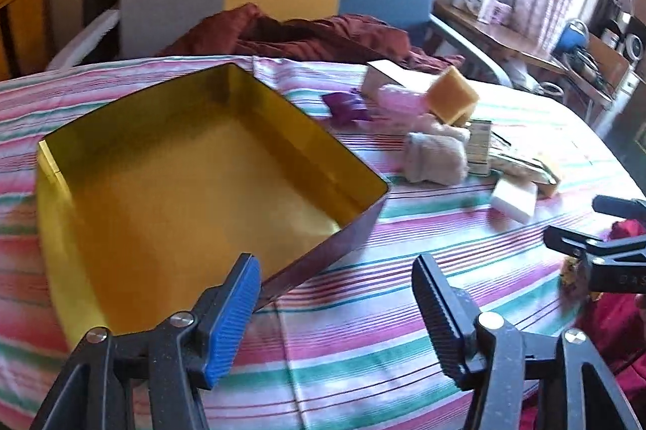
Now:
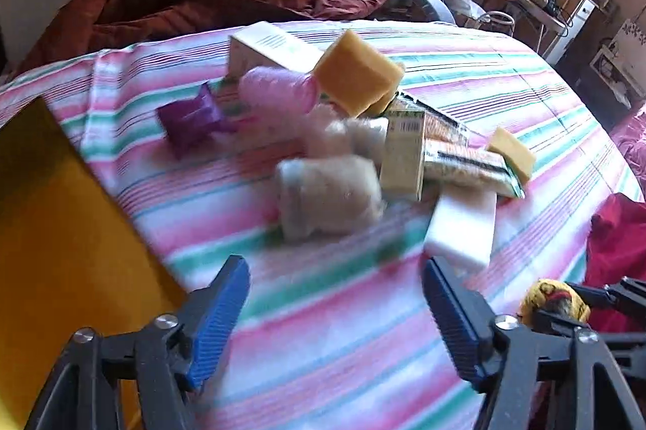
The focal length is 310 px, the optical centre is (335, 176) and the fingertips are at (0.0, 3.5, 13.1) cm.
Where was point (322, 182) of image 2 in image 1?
[436, 144]
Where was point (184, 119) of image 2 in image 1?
[344, 103]
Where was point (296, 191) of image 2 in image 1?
[421, 147]
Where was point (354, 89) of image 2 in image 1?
[450, 105]
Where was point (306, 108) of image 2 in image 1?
[420, 112]
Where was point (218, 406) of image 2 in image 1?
[357, 268]
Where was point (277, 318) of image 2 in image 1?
[401, 220]
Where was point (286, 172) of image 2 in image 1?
[415, 137]
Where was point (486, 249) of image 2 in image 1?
[530, 209]
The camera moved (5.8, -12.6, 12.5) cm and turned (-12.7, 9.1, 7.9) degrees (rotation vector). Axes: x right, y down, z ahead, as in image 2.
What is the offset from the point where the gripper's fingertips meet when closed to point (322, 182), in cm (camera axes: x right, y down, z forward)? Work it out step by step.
In image 1: (436, 144)
Lens distortion: small
With the camera's turn undone = (436, 144) rotated by (12.7, -9.1, -7.9) degrees = (377, 64)
Parallax in y = 64 − 182 = -118 px
Pixels from centre = 64 − 176 = -112 px
Depth = (focal length × move down − pixels from centre × move ahead) / parallax = (310 × (-12.6) − (-112) × 12.5) / (-118) = (-3906 − (-1400)) / (-118) = -2506 / (-118) = 21.2 cm
Right of the camera = (x − centre x) × depth / focal length = (322 − 335) × 21.2 / 310 = -0.9 cm
Down from the camera = (y − centre y) × depth / focal length = (182 − 176) × 21.2 / 310 = 0.4 cm
From the fingertips = (right, down, depth) − fingertips = (-0.9, 0.4, 21.2) − (0.0, 3.5, 13.1) = (-0.9, -3.1, 8.1) cm
Is that point where the fingertips would close? no
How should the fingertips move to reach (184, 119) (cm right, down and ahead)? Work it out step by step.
In image 1: (344, 103)
Lens distortion: too large to triangulate
Depth ≈ 23.1 cm
Right of the camera ≈ -12.5 cm
Down from the camera ≈ -4.7 cm
From the fingertips = (right, down, depth) − fingertips = (-12.5, -4.7, 23.1) − (0.0, 3.5, 13.1) = (-12.5, -8.2, 10.0) cm
Is that point where the fingertips would close? no
